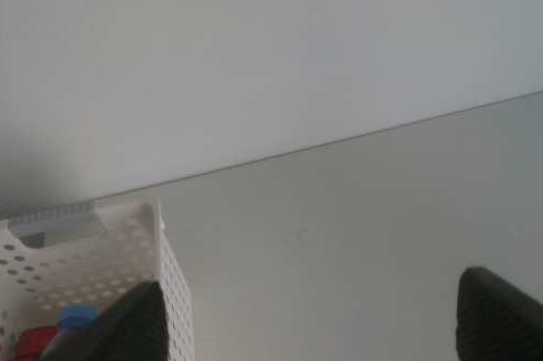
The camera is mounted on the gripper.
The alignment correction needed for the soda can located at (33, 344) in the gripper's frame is 236 mm to the left and 214 mm down.
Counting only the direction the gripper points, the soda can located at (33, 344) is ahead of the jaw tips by 254 mm.
